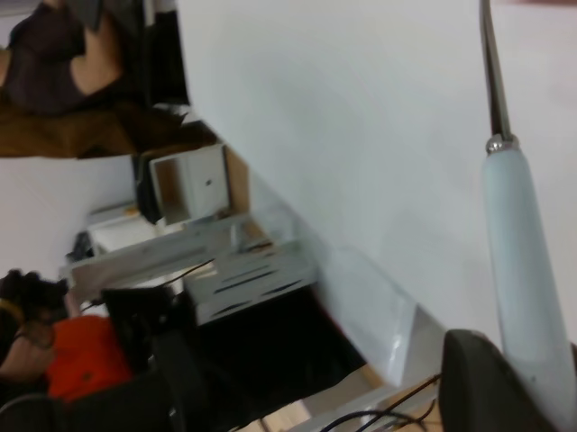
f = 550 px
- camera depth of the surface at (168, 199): 131.7 in
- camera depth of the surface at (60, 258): 144.1 in
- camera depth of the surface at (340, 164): 17.9 in
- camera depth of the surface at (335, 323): 51.3 in
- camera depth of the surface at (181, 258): 63.1 in
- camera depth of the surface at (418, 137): 14.0 in
